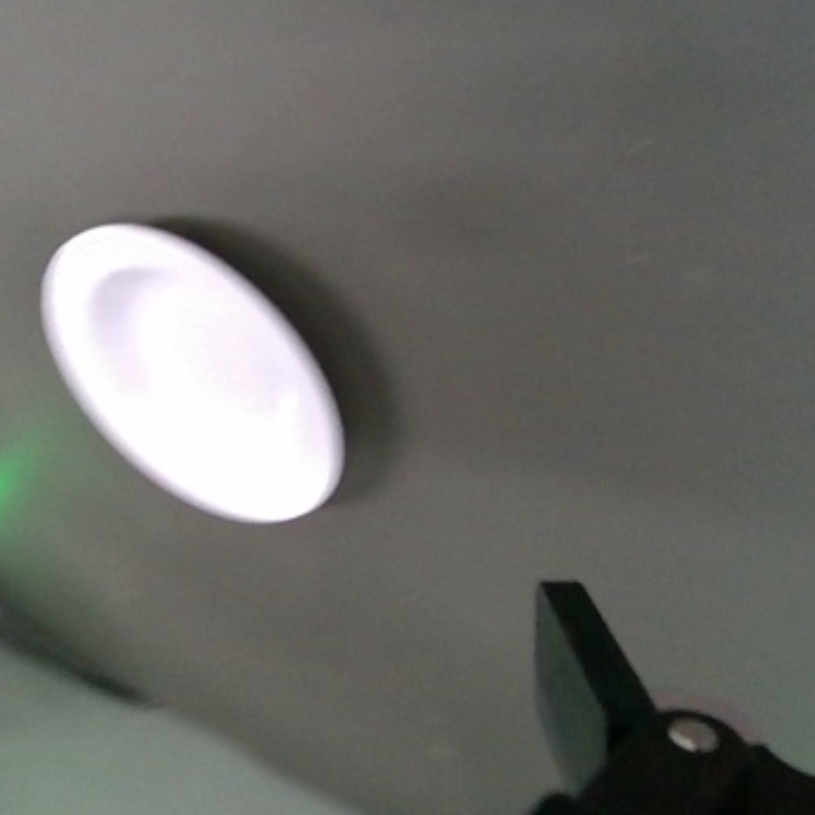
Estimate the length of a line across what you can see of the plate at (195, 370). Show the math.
Actual size ≈ 21.8 cm
Edges: (64, 245), (323, 504)
Size in the image = √((323 − 64)² + (504 − 245)²) = 366 px
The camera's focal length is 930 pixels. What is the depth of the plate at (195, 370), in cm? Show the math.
Depth = focal length × actual size / size in the image = 930 × 21.8 / 366 = 55.4 cm
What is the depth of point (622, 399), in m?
0.436
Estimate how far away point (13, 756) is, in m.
1.001
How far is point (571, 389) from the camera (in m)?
0.450
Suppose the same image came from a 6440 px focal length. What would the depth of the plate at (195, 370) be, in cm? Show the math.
Depth = focal length × actual size / size in the image = 6440 × 21.8 / 366 = 383.6 cm
